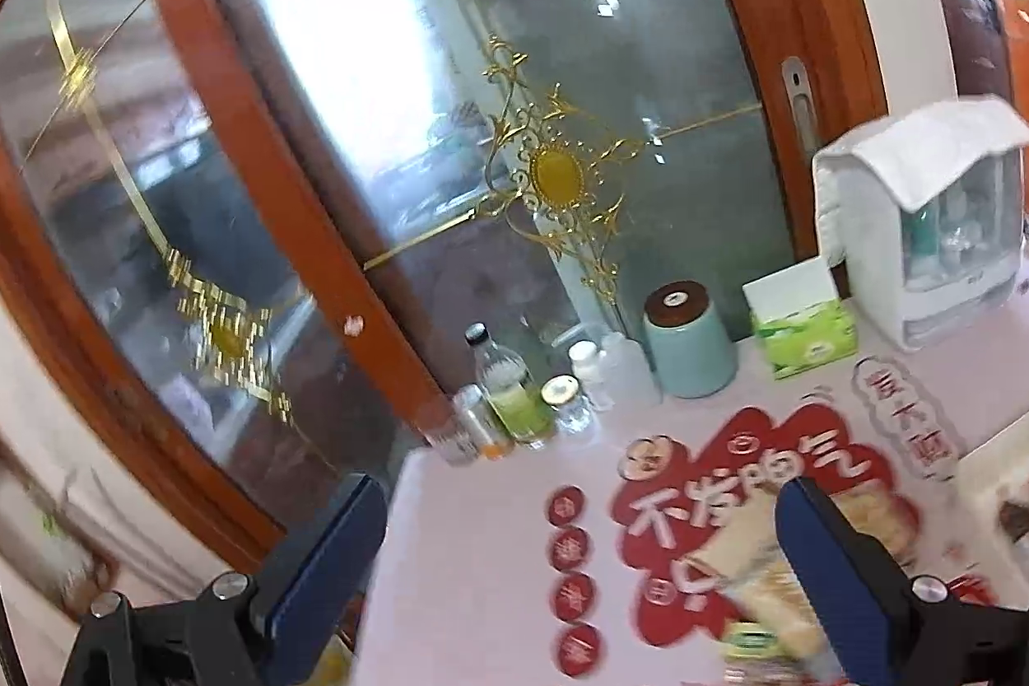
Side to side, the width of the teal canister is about 105 mm.
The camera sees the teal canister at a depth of 639 mm.
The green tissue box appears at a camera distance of 617 mm.
